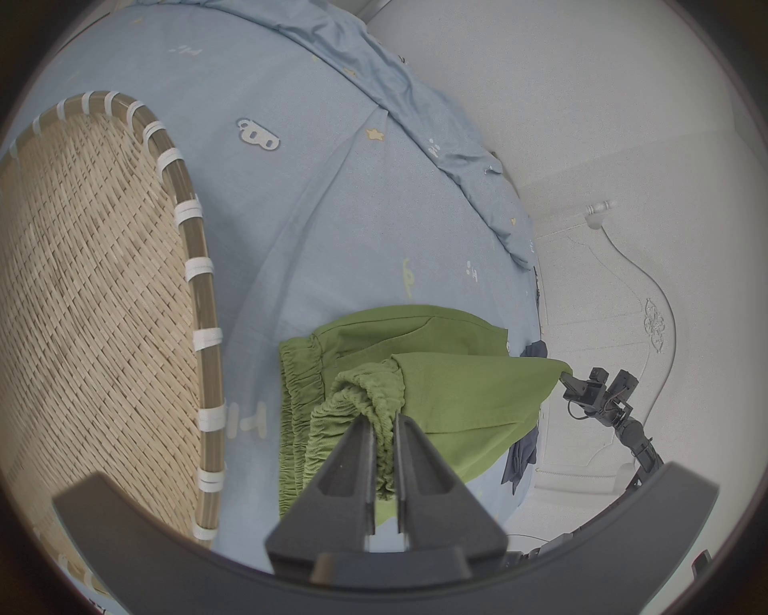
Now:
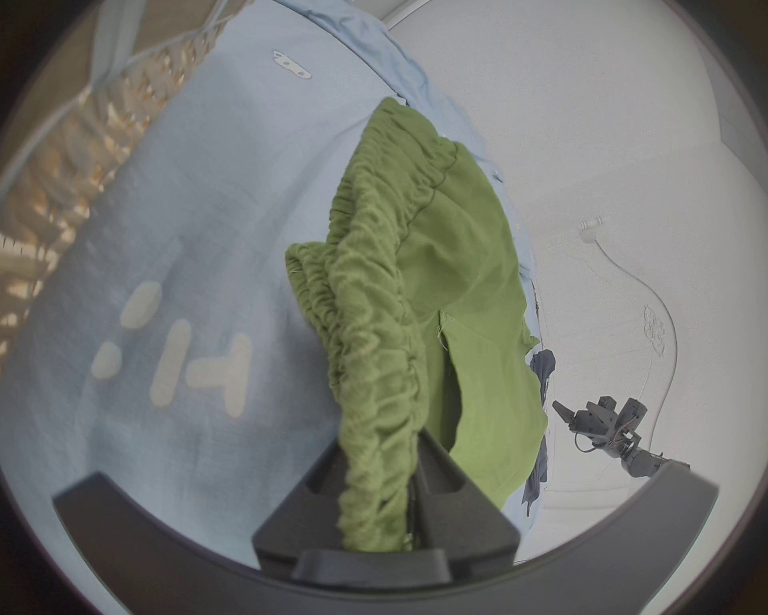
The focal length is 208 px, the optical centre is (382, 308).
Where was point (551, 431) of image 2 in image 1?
[544, 413]
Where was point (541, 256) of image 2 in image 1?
[545, 241]
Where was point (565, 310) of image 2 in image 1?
[566, 298]
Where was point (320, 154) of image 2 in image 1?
[295, 253]
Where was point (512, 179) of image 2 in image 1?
[518, 158]
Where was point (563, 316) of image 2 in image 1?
[564, 304]
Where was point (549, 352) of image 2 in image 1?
[541, 343]
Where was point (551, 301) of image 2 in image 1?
[553, 287]
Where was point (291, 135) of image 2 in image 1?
[269, 247]
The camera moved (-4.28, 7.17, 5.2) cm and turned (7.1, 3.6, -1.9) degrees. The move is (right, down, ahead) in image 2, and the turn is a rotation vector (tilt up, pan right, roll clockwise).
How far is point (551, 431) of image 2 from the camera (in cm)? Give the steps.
Match in image 1: (544, 413)
Lens distortion: too large to triangulate
Depth ~ 62.7 cm
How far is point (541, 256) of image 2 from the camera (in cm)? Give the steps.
Match in image 1: (545, 241)
Lens distortion: too large to triangulate
Depth ~ 100.8 cm
